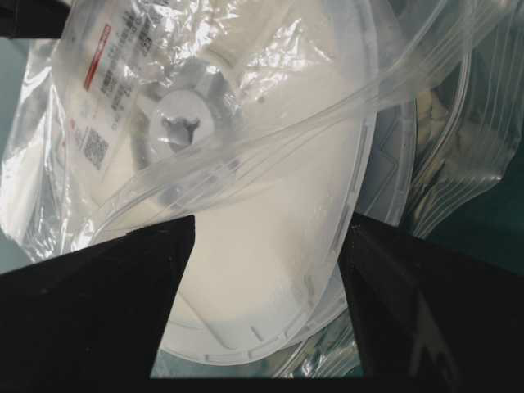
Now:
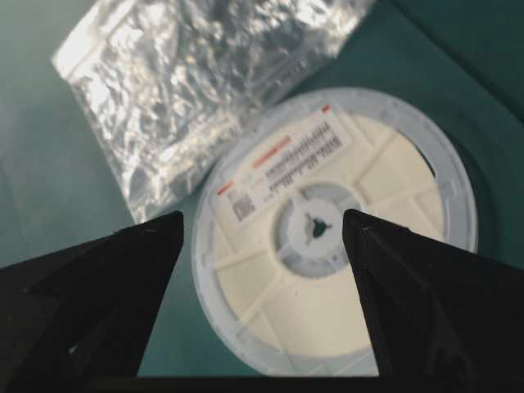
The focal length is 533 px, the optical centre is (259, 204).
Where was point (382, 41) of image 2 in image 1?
out of view
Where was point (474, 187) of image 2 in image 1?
out of view
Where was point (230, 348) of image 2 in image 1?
out of view
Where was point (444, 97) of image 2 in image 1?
out of view
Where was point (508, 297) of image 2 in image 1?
on the gripper
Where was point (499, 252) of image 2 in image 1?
out of view
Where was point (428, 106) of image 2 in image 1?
out of view
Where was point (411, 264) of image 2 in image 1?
on the gripper
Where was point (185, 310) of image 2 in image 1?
out of view
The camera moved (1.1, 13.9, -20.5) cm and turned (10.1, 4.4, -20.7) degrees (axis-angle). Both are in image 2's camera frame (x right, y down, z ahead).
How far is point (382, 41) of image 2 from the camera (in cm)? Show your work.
Same point in image 1: out of view, so can't triangulate
Depth ≈ 33.8 cm
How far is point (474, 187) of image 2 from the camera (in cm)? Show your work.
Same point in image 1: out of view, so can't triangulate
Depth ≈ 28.9 cm
